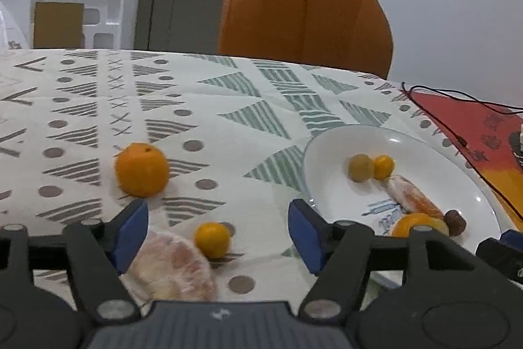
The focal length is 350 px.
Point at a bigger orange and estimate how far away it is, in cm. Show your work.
Position in the image: (142, 169)
Opposite edges: (114, 170), (170, 170)
Apparent span = 170 - 114 = 56 px
Physical span: about 4.3 cm
Distance = focal length * physical span / apparent span = 350 * 4.3 / 56 = 26.9 cm
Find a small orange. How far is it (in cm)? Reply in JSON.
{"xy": [212, 239], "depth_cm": 22.3}
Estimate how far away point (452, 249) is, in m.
0.075
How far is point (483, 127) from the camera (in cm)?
53.5
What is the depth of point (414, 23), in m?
1.086
